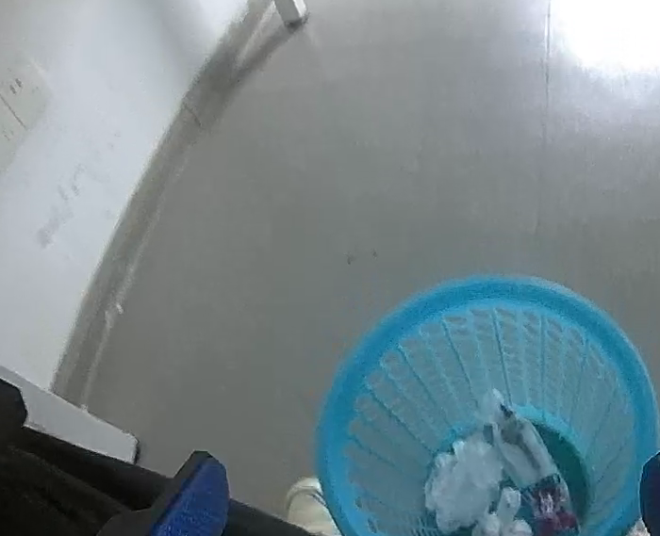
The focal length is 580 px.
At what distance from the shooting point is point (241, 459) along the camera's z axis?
73.4cm

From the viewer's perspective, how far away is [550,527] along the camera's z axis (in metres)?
0.53

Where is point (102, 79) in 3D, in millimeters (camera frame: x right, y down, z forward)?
(-413, -333, 938)

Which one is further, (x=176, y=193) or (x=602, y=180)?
(x=176, y=193)

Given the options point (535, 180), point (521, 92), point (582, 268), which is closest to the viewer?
point (582, 268)

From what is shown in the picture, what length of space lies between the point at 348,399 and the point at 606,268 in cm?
42.3

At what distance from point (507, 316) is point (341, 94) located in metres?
0.73

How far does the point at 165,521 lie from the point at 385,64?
111.1 cm

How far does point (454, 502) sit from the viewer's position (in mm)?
561

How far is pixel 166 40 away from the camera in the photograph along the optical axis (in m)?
1.09

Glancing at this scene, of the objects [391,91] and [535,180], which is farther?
[391,91]

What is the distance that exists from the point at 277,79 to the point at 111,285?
553 mm

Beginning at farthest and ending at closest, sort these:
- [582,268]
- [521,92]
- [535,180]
[521,92], [535,180], [582,268]

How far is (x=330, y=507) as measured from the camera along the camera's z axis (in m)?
0.41

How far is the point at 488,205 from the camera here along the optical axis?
81.6cm

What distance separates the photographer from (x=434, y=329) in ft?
1.64

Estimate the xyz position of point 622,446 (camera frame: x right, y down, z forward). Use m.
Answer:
(0.232, 0.144, 0.406)

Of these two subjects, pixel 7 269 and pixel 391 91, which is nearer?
pixel 7 269

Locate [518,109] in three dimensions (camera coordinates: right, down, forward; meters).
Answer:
(0.305, -0.269, 0.907)

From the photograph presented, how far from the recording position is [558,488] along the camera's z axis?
21.60 inches

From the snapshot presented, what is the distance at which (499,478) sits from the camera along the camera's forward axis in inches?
22.27

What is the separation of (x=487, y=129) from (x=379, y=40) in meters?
0.40

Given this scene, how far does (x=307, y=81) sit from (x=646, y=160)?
0.69 meters
